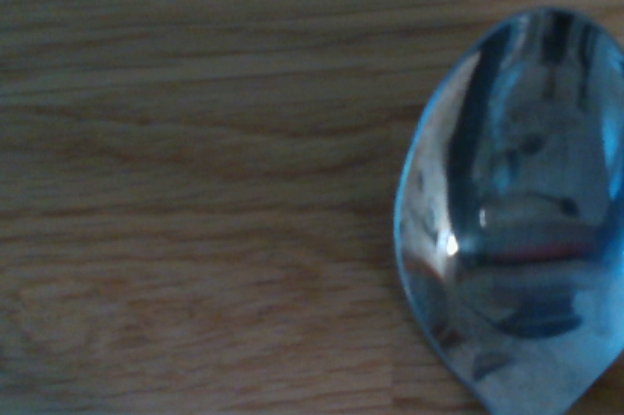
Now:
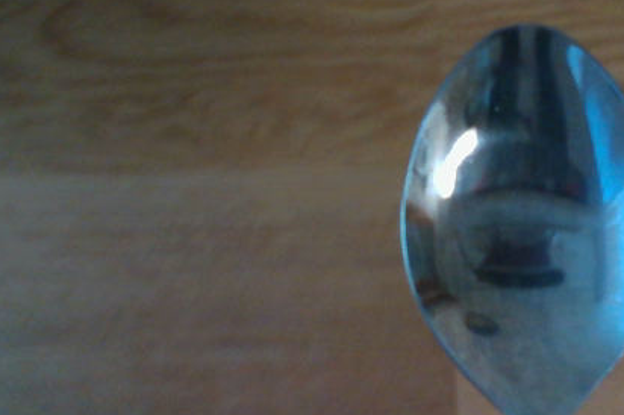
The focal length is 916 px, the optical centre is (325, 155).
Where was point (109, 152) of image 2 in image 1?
out of view
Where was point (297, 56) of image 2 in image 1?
[165, 220]
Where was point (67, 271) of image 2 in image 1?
out of view
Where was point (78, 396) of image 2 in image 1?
out of view
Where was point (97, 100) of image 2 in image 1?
out of view
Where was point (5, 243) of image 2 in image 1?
out of view
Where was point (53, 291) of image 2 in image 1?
out of view
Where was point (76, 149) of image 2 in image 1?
out of view
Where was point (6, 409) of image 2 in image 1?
out of view
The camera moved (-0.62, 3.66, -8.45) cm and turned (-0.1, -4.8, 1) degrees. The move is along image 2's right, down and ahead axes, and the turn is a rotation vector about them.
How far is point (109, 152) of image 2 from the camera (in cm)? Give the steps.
Match in image 1: out of view, so can't triangulate
Depth by eye ≈ 24.3 cm
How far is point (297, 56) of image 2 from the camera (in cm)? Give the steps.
Match in image 1: (165, 220)
Lens distortion: small
With the camera's turn undone = (165, 220) rotated by (0.1, 4.8, -1) degrees = (244, 220)
Shift in y = 220 − 56 = 164 px
Pixels from centre = 220 − 155 = 65 px
Depth = (focal length × move down − pixels from centre × move ahead) ÷ shift = (916 × 3.66 − 65 × (-8.45)) ÷ 164 = (3352.56 − (-549.25)) ÷ 164 = 3901.81 ÷ 164 = 23.8 cm
